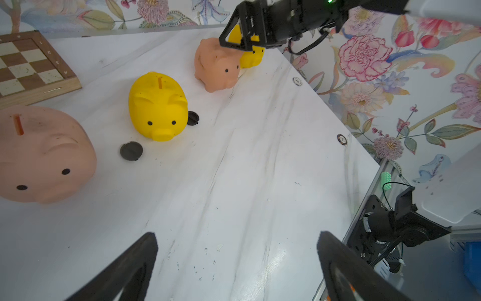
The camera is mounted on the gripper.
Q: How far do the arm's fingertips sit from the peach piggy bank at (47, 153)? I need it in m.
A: 0.238 m
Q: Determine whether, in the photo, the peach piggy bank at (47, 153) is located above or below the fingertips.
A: above
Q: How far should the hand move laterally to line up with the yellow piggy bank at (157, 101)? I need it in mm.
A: 127 mm to the left
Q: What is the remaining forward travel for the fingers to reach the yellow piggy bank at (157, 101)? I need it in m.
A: 0.207 m
